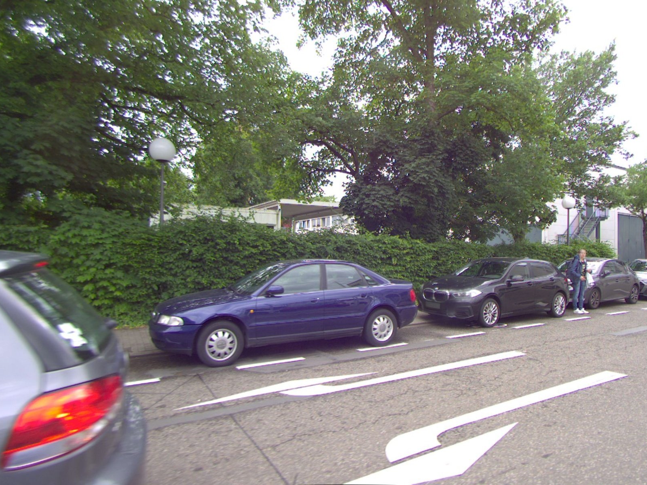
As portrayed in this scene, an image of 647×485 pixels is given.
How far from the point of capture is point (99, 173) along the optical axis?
9585 millimetres

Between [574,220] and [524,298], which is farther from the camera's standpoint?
[574,220]

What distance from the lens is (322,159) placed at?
18.1 meters

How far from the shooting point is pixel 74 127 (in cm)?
831

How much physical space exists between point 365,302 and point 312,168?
10879 mm

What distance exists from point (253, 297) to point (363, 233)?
6.22 meters

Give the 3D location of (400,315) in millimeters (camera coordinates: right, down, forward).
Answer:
(1356, 1225, 6889)

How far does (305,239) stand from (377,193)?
3052mm

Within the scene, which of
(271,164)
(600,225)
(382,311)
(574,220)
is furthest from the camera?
(600,225)

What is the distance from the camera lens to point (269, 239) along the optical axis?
31.6 feet

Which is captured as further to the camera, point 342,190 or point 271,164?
point 271,164

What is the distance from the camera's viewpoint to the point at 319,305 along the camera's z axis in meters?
6.16

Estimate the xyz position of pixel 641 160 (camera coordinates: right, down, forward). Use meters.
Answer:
(20.48, -5.06, 24.38)

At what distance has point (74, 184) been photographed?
10089 mm

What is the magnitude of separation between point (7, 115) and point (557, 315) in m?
12.8

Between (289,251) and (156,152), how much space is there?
3.67 m

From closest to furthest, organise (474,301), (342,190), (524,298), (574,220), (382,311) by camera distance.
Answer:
(382,311)
(474,301)
(524,298)
(342,190)
(574,220)

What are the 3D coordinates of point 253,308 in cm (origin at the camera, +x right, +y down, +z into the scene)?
(-97, 90, 568)

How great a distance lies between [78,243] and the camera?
7840 millimetres

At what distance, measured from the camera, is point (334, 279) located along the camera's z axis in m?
7.61

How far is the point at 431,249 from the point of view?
39.8 feet

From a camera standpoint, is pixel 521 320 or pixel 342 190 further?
pixel 342 190

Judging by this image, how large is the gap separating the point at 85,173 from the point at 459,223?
49.1ft
